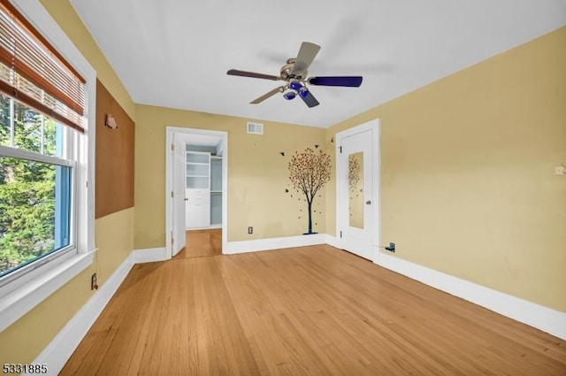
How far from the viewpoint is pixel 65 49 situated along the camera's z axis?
143 cm

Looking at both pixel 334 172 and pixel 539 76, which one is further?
pixel 334 172

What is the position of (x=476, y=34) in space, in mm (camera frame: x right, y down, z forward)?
(1573, -1246, 1791)

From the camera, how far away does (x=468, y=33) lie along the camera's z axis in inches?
69.7

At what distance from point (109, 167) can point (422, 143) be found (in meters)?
3.52

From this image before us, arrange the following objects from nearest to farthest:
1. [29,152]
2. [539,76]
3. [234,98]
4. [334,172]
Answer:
[29,152] < [539,76] < [234,98] < [334,172]

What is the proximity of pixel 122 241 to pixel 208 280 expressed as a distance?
116 centimetres

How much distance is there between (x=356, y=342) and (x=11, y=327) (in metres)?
1.96

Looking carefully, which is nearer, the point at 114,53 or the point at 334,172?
the point at 114,53

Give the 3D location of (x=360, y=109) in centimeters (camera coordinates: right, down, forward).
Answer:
(121, -123, 345)

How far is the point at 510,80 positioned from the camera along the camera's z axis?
1964 mm

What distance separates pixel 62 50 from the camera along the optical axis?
1403 mm

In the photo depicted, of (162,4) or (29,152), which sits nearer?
(29,152)

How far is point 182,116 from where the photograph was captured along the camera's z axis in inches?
137

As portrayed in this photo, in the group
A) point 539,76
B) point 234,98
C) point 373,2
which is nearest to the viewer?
point 373,2

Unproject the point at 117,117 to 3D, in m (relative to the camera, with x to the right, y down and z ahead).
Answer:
(-1.86, -0.79, 2.47)

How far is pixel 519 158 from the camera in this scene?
1922 mm

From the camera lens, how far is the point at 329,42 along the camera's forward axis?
189 centimetres

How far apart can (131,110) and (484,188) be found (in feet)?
14.2

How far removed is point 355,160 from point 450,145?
1479 mm

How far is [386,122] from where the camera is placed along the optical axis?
3.15 meters

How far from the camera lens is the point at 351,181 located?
384 cm

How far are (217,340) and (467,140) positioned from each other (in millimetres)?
2956
